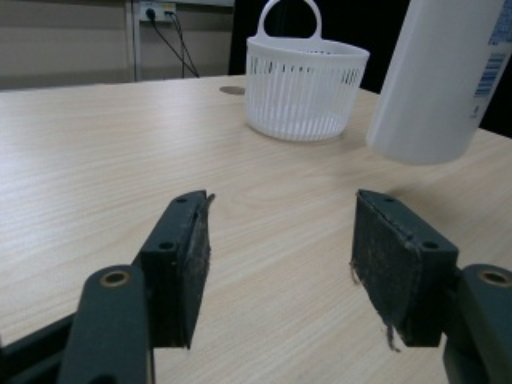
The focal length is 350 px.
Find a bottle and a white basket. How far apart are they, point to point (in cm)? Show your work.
Bottle: at (460, 34), depth ≈ 21.3 cm
White basket: at (304, 71), depth ≈ 34.2 cm
Difference in the image plane ≈ 8.1 cm
Depth difference = 34.2 - 21.3 = 12.9 cm
Straight-line distance = √(difference in the image plane² + depth difference²) = √(8.1² + 12.9²) = 15.2 cm
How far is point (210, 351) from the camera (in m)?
0.16
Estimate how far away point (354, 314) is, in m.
0.19
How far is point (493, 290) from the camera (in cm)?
6.1
